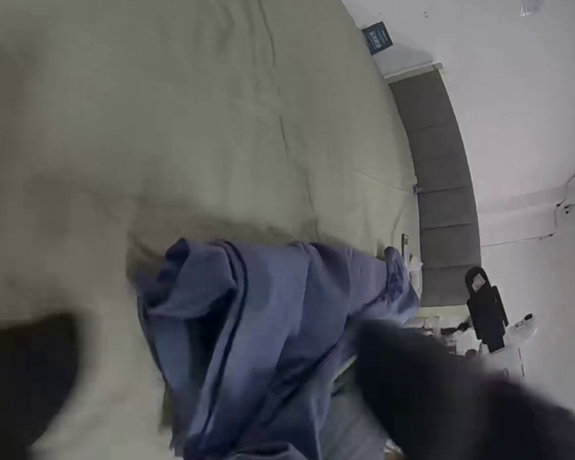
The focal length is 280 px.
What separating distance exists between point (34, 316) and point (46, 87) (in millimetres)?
97

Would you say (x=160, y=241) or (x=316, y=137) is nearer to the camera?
(x=160, y=241)

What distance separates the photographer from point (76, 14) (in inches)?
3.22

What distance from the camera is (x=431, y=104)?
1.189 meters

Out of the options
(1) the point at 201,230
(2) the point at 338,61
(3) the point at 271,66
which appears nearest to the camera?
(1) the point at 201,230

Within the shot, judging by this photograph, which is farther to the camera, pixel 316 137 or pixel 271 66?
pixel 316 137

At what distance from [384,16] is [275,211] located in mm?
1263

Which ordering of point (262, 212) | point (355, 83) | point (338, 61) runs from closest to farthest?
point (262, 212), point (338, 61), point (355, 83)

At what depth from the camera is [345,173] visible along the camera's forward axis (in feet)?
1.269

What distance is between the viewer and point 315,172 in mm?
295

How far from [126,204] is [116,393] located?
0.303 ft

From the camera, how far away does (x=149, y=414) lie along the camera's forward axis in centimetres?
11.4

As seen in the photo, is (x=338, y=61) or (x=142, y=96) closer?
(x=142, y=96)

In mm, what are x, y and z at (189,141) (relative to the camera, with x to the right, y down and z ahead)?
(-56, -52, 149)

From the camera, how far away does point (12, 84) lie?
0.204 ft

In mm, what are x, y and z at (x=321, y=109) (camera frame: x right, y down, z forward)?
(50, -153, 341)

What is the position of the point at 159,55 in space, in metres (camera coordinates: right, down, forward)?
(-0.071, -0.103, 0.129)

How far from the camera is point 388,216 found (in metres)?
0.663

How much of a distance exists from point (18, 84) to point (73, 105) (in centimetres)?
2.8

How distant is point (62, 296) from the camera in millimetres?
86

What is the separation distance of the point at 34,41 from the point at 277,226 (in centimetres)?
20.0

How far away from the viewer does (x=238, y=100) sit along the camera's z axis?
0.191 metres

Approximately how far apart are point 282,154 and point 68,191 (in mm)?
179
